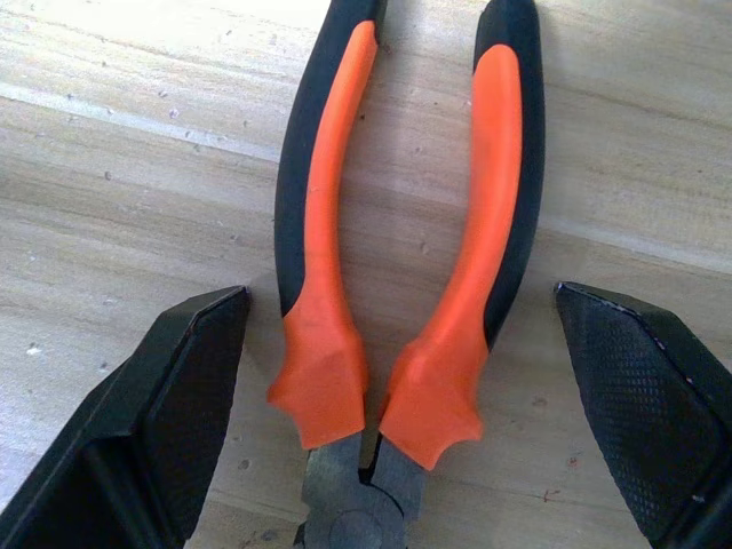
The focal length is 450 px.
Give the depth of the pliers at (483, 229) relative to the camera. Tell me briefly.
The range from the camera to the pliers at (483, 229) is 8.9 centimeters.
How far into the scene is the spot at (209, 208), counting from the camera? Tell me briefly.
The z-distance from the camera to the spot at (209, 208) is 10.5 centimeters.
How far away from the viewer does the spot at (365, 434) sit? Tell me briefly.
From the viewpoint of this photo, the spot at (365, 434) is 9.8 centimeters away.
how far away is the pliers at (483, 229) from the spot at (556, 64)
Tell me briefly.
The estimated distance from the pliers at (483, 229) to the spot at (556, 64) is 5.1 centimeters.
